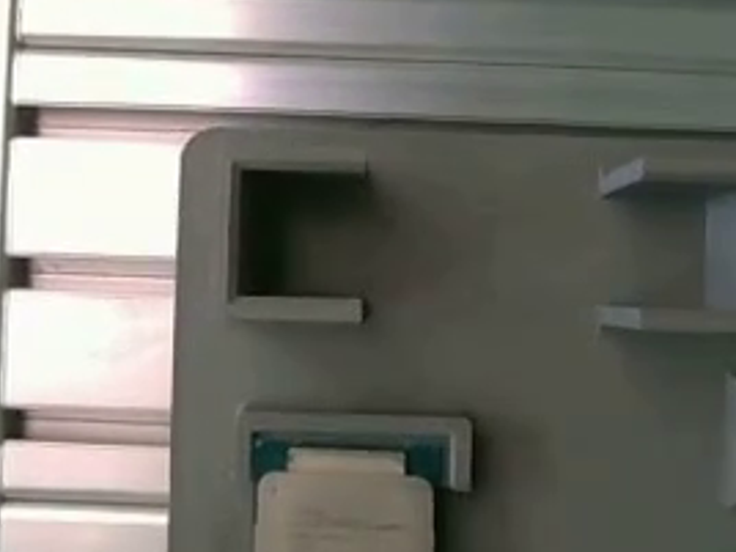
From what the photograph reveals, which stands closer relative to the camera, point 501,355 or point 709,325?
point 709,325

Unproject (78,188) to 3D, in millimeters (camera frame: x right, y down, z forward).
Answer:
(-76, -23, 285)

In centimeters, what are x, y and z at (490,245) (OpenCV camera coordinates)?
(3.1, -0.8, 28.0)

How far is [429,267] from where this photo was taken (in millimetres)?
280

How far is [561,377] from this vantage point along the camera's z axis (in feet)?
0.919

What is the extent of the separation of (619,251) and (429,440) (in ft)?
0.226

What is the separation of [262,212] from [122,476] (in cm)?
7.9

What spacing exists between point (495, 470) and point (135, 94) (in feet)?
0.443

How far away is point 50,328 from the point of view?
0.936 ft

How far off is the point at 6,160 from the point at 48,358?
0.053 m

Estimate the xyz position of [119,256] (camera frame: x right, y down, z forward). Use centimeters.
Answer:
(-6.6, -0.5, 28.6)

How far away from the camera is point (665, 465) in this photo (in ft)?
0.921

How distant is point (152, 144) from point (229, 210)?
2.26 inches

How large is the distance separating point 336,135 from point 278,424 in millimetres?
75

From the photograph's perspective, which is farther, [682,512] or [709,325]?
[682,512]

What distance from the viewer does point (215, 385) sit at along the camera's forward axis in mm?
278

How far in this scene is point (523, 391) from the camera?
0.280 metres

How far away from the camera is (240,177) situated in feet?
0.793

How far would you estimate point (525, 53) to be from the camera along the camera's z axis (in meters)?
0.288

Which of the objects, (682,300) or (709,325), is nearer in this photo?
(709,325)

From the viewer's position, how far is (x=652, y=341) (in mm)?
281
